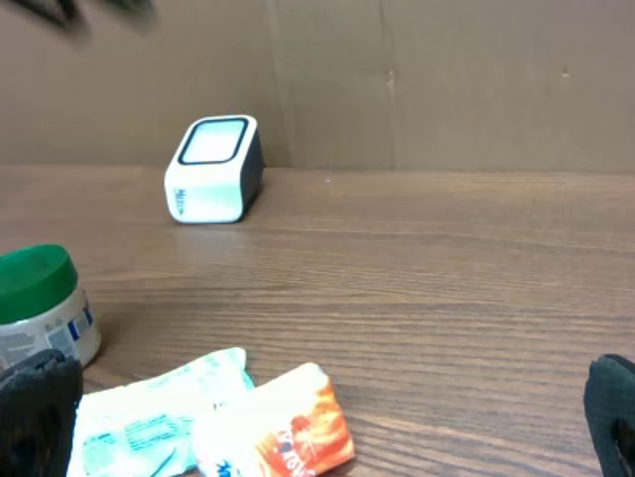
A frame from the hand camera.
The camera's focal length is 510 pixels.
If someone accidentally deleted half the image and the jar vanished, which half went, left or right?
left
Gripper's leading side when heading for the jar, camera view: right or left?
left
